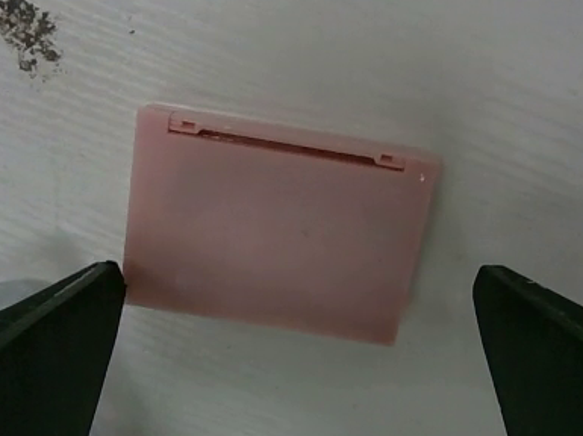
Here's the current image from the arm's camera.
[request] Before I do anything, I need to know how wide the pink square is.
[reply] 5.4 cm
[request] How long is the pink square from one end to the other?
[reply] 7.7 cm
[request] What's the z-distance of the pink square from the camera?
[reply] 15.8 cm
